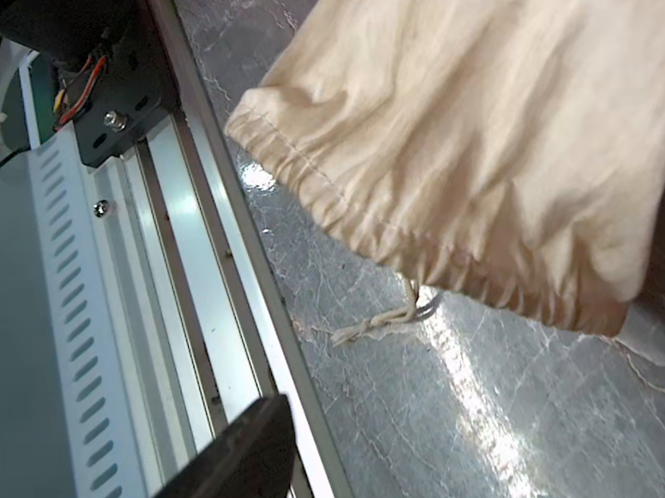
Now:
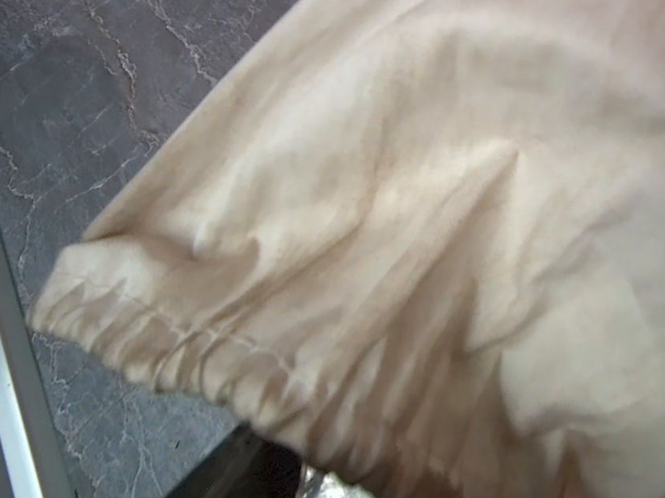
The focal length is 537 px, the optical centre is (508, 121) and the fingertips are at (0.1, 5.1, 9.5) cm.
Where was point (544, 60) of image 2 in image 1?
out of view
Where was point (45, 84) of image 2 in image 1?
[241, 41]
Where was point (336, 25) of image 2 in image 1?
out of view
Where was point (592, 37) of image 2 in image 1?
out of view
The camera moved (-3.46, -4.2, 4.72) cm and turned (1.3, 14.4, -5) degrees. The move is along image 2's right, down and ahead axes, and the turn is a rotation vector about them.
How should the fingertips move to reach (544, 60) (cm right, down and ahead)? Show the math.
Match in image 1: out of view, so can't triangulate
Depth ~ 9.7 cm
Right of the camera = (x - centre x) * depth / focal length = (544 - 508) * 9.7 / 537 = 0.7 cm
Down from the camera = (y - centre y) * depth / focal length = (60 - 121) * 9.7 / 537 = -1.1 cm
Offset = (right, down, depth) - fingertips = (0.7, -1.1, 9.7) - (0.1, 5.1, 9.5) = (0.6, -6.2, 0.2) cm
Between the fingers? no
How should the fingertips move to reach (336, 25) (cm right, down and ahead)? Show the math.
Match in image 1: out of view, so can't triangulate
Depth ~ 12.8 cm
Right of the camera ~ -4.1 cm
Down from the camera ~ -2.1 cm
Offset = (right, down, depth) - fingertips = (-4.1, -2.1, 12.8) - (0.1, 5.1, 9.5) = (-4.2, -7.2, 3.3) cm
Between the fingers? no
